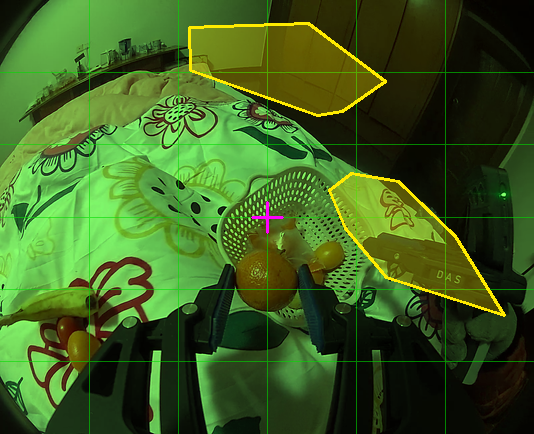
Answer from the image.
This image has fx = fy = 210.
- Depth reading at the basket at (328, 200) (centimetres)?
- 27.1 centimetres
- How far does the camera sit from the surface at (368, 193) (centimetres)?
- 39.3 centimetres
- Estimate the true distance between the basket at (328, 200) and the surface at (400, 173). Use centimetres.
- 175.5 centimetres
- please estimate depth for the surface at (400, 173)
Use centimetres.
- 154.0 centimetres
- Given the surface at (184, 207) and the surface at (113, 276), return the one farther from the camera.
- the surface at (184, 207)
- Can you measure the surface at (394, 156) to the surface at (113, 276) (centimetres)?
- 182.0 centimetres
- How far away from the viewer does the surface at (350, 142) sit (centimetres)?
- 169.6 centimetres
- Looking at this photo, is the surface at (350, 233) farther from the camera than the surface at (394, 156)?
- no
